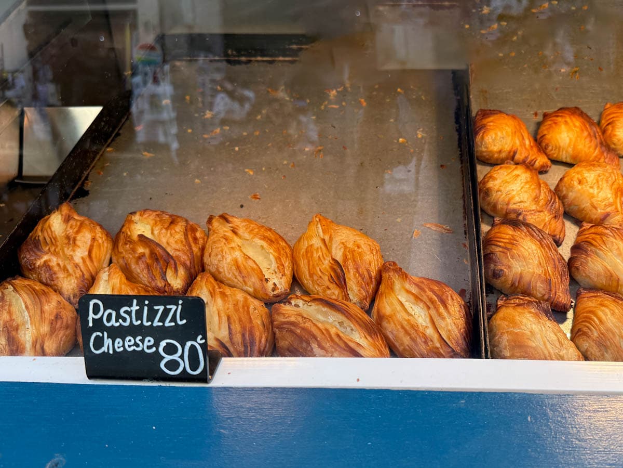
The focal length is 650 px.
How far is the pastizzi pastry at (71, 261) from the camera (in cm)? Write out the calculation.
Opposite edges: (90, 218), (42, 283)
True size ≈ 8.0 cm
Size in the image = √((90 − 42)² + (283 − 218)²) = 81 px
Depth = focal length × true size / size in the image = 650 × 8.0 / 81 = 64.2 cm
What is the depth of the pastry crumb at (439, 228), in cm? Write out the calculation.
Opposite edges: (422, 224), (452, 231)
True size ≈ 3.2 cm
Size in the image = √((452 − 422)² + (231 − 224)²) = 31 px
Depth = focal length × true size / size in the image = 650 × 3.2 / 31 = 67.1 cm
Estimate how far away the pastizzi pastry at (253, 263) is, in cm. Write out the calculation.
Opposite edges: (203, 257), (292, 258)
True size ≈ 8.8 cm
Size in the image = √((292 − 203)² + (258 − 257)²) = 89 px
Depth = focal length × true size / size in the image = 650 × 8.8 / 89 = 64.3 cm
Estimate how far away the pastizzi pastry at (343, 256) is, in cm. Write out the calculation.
Opposite edges: (293, 246), (379, 282)
True size ≈ 9.2 cm
Size in the image = √((379 − 293)² + (282 − 246)²) = 93 px
Depth = focal length × true size / size in the image = 650 × 9.2 / 93 = 64.3 cm
